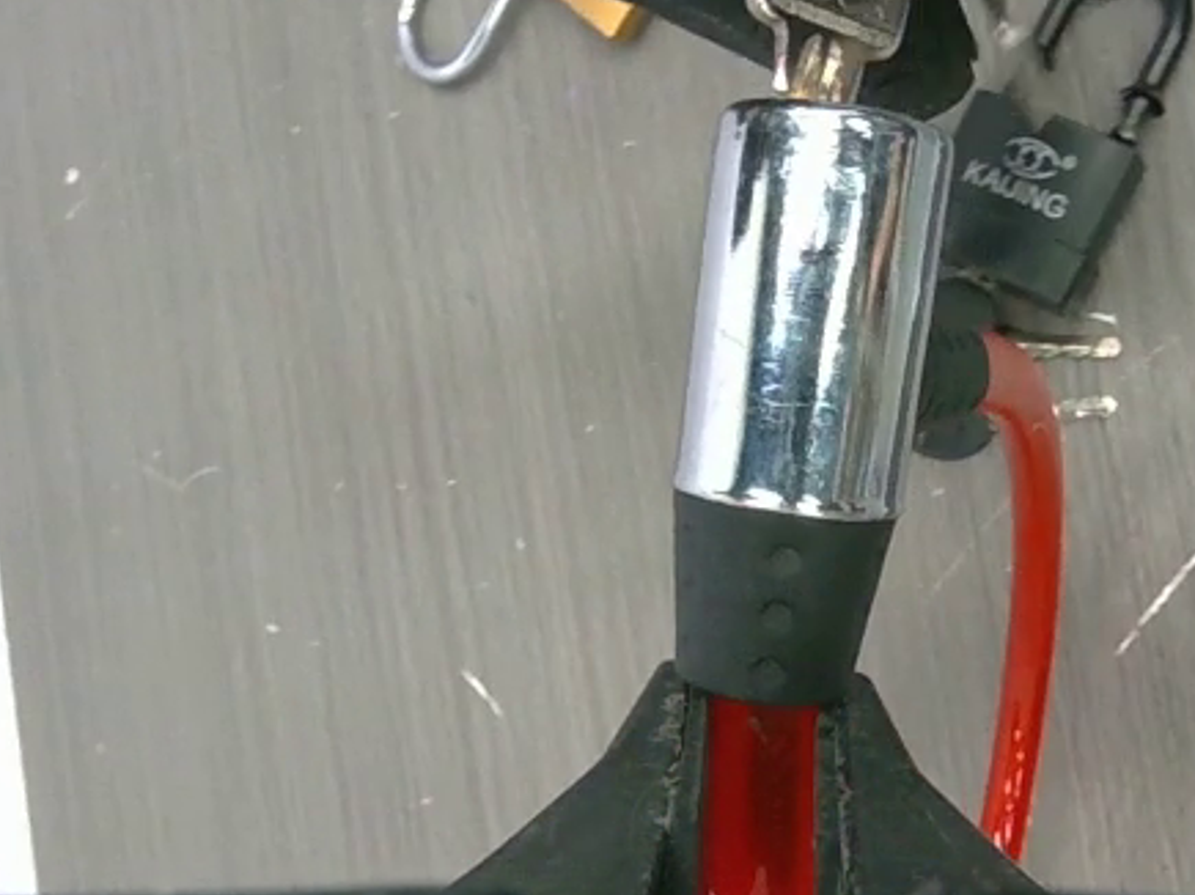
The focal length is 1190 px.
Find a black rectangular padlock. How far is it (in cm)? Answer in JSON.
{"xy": [1048, 179], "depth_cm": 32.7}
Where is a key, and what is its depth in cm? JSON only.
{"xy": [831, 1], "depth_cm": 12.4}
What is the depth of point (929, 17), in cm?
14.4
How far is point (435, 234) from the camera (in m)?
0.470
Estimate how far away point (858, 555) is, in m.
0.120
